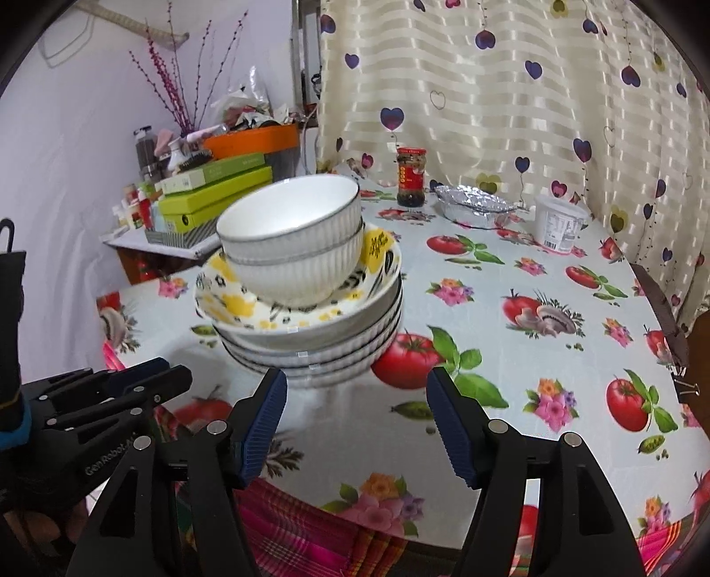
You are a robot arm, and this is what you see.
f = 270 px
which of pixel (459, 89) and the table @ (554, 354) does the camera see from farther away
pixel (459, 89)
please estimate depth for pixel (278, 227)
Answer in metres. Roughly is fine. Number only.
0.24
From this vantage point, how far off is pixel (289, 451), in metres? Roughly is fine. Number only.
0.17
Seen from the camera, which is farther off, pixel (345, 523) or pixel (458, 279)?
pixel (458, 279)
